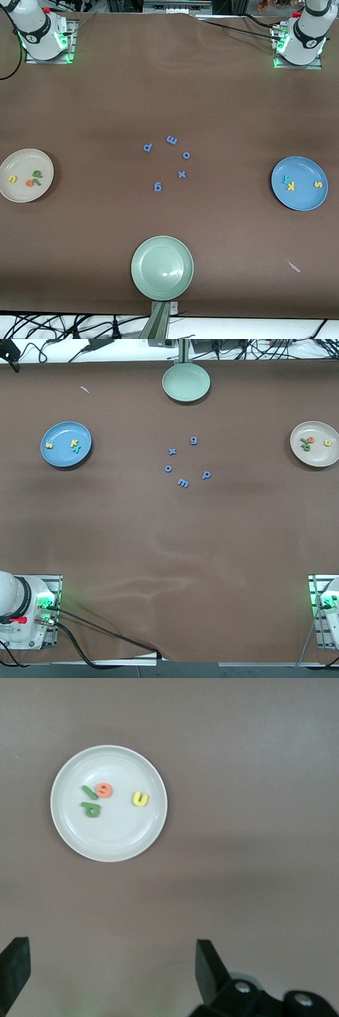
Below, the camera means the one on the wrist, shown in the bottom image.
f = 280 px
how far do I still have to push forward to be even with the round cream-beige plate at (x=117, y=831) 35.8 cm
